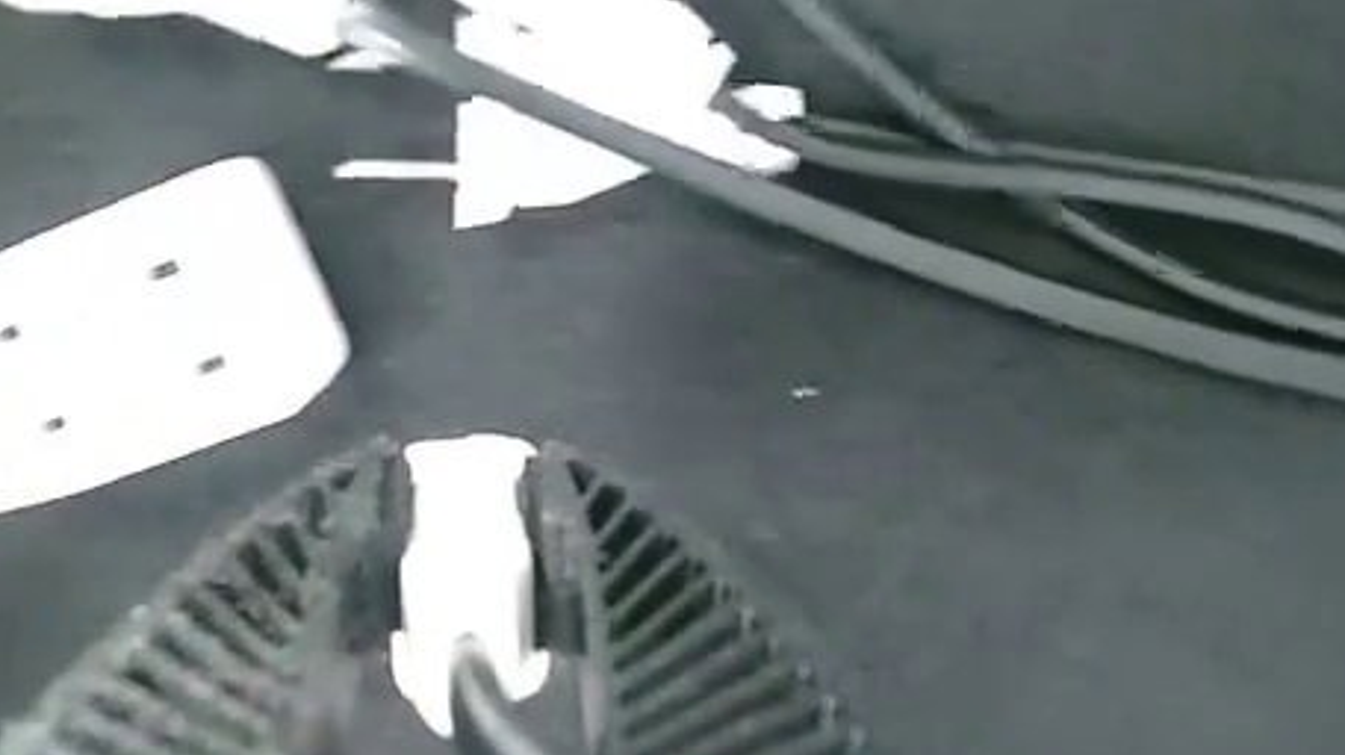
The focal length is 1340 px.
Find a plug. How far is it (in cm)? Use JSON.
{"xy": [461, 558], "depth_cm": 12.0}
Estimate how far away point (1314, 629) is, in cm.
16.6
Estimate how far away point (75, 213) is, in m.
0.171
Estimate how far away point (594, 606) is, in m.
0.107
